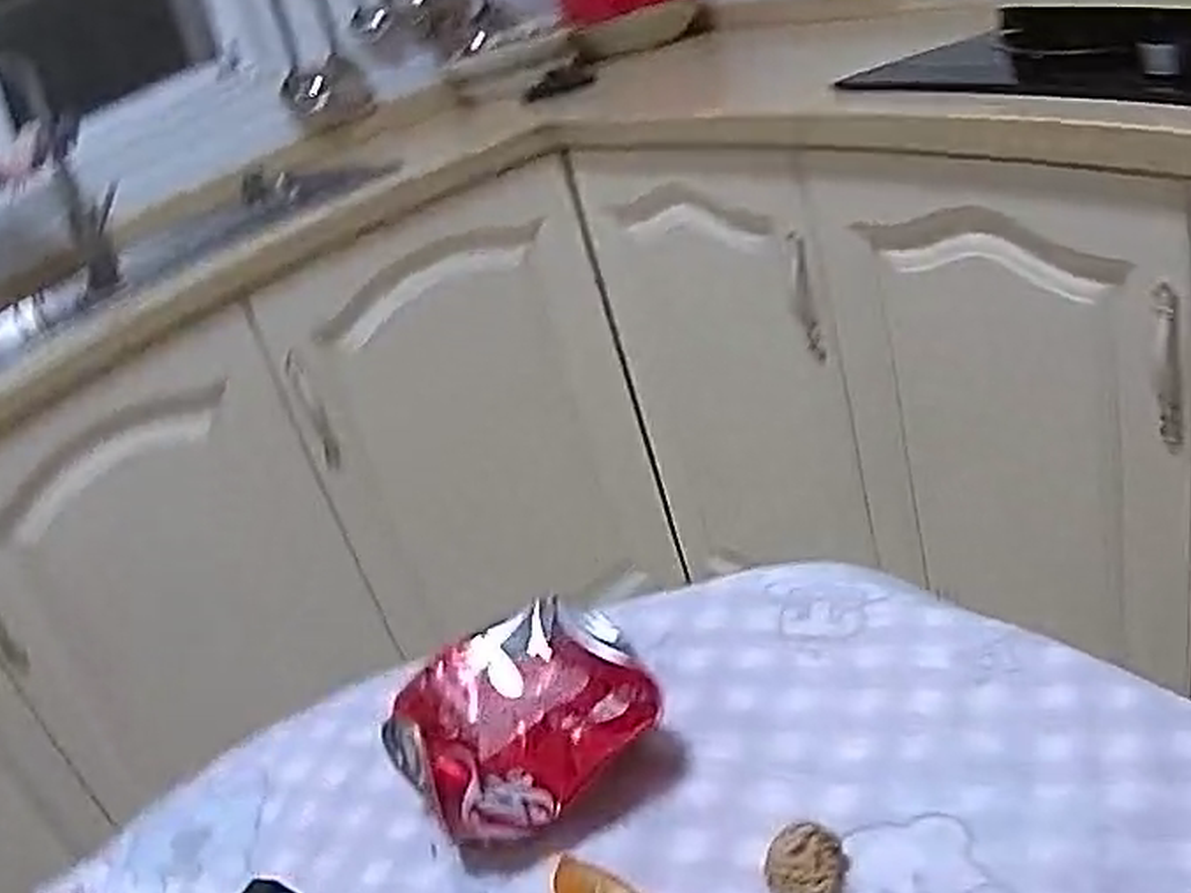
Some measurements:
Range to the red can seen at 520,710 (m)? 0.402 m from the camera.
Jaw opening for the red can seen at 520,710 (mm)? Looks like 91 mm.
